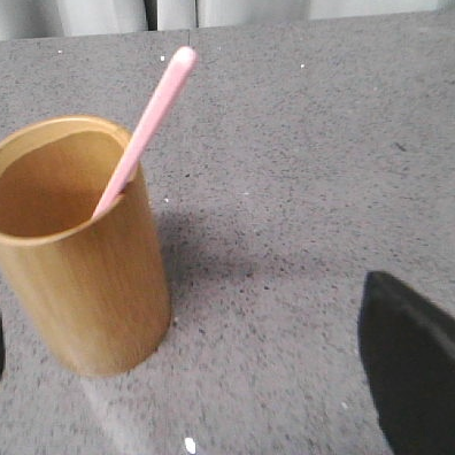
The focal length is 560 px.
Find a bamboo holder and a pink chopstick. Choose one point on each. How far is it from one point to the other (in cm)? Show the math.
Bamboo holder: pixel (75, 249), depth ≈ 24.0 cm
Pink chopstick: pixel (147, 131), depth ≈ 20.8 cm
Difference in the image plane ≈ 5.8 cm
Depth difference = 24.0 - 20.8 = 3.2 cm
Distance = √(difference in the image plane² + depth difference²) = √(5.8² + 3.2²) = 6.6 cm
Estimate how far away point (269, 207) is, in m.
0.404
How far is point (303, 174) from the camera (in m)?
0.423
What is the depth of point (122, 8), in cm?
58.2
